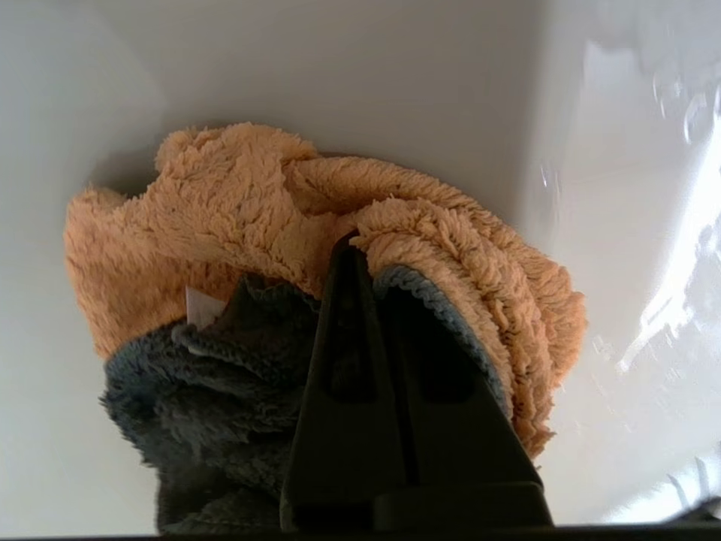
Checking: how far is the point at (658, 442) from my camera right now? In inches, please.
approximately 12.7 inches

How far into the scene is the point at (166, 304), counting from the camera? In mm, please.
approximately 142 millimetres

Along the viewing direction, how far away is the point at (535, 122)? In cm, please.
approximately 17.8 centimetres

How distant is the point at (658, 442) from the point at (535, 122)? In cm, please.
approximately 25.8 centimetres

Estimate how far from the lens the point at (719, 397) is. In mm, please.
approximately 341 millimetres

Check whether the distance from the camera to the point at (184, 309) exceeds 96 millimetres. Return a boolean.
true

